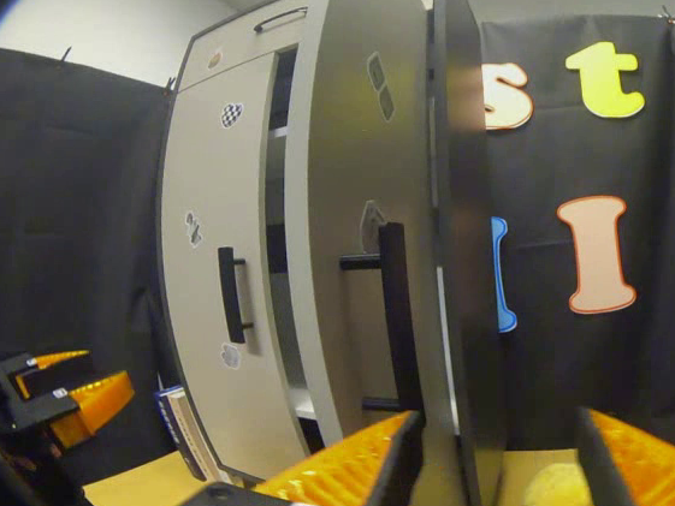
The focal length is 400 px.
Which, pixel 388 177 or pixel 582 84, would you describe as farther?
pixel 582 84

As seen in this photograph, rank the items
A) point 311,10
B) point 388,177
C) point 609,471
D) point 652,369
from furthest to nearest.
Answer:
point 652,369
point 388,177
point 311,10
point 609,471

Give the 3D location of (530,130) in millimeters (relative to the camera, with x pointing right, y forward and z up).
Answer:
(291, 528, 228)

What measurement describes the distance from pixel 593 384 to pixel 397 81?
1.852 ft

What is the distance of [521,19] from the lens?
0.550 m

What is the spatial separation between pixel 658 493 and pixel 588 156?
577mm

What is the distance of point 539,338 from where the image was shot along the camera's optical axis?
511mm

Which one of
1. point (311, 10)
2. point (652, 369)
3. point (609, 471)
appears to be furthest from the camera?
point (652, 369)

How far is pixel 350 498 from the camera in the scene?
0.274 ft

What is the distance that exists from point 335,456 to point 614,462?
0.086m

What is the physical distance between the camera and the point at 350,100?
0.491 ft

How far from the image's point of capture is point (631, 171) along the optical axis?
441mm

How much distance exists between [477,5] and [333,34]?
700mm

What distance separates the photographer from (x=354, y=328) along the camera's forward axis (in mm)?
149

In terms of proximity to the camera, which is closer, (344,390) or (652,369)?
(344,390)

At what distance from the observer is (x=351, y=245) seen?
15.1 cm

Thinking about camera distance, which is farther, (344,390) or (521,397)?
(521,397)

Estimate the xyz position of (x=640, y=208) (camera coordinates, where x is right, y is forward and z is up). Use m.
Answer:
(0.437, 0.434, 0.080)

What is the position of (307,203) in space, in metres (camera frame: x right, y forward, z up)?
(-0.010, 0.125, 0.018)

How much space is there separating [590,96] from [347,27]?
548 millimetres

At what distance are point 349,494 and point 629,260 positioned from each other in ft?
1.831

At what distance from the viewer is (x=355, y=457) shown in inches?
4.21

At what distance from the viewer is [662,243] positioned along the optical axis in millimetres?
415
